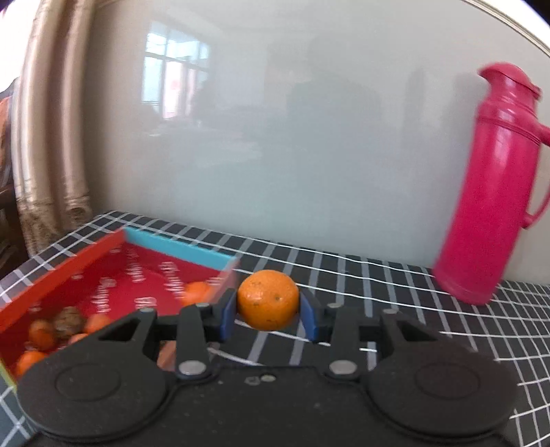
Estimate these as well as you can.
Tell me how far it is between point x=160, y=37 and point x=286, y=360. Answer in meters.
0.573 meters.
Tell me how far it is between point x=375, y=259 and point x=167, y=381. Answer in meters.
0.442 meters.
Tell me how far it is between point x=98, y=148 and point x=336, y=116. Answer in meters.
0.525 meters.
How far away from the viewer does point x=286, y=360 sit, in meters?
0.220 meters.
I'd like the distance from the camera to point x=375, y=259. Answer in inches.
17.1 inches.
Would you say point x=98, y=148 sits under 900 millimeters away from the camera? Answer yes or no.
Yes.
